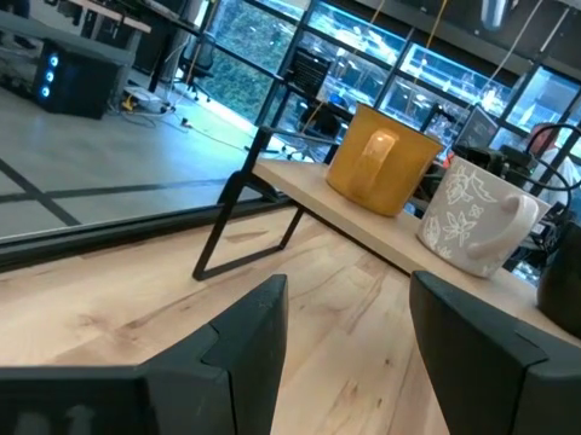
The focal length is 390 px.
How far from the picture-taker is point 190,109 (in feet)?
15.694

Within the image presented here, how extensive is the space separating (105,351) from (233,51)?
4.767 meters

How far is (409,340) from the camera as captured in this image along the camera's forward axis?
52.0 centimetres

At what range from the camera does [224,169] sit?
145.02 inches

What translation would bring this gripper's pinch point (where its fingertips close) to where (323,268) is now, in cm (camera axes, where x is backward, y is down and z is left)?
(-49.5, 5.9, -3.6)

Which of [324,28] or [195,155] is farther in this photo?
[324,28]

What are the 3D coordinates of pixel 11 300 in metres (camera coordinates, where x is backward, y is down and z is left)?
(-0.297, 0.061, 0.205)

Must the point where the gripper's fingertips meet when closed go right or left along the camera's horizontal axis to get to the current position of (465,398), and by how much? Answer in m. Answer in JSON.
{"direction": "right", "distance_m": 0.018}

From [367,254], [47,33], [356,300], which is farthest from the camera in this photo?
[47,33]

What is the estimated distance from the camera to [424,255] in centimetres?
35.3

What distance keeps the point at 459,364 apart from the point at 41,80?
359.0 cm

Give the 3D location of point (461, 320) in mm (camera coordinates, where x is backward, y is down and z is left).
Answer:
(-74, 20, -33)

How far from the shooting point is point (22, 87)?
305.3 centimetres

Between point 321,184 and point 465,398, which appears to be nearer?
point 465,398

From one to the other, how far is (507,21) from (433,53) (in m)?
0.731

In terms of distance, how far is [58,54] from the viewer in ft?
9.376

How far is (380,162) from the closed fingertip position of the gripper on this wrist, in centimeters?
27.6

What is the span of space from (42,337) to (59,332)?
0.012 metres

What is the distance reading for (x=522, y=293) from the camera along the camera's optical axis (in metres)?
0.391

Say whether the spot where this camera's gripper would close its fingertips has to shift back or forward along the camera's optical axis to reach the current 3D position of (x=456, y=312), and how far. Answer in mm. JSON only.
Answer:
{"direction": "back", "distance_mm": 32}

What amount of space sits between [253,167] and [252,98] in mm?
4463

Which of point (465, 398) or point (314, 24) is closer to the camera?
point (465, 398)

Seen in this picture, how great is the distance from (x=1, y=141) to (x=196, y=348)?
2.765 m

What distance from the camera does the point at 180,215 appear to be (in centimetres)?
51.5

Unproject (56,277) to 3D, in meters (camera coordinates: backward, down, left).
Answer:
(-0.339, 0.051, 0.197)

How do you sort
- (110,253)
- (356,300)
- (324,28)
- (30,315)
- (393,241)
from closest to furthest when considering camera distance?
(30,315) → (393,241) → (110,253) → (356,300) → (324,28)

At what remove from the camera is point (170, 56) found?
412.5 centimetres
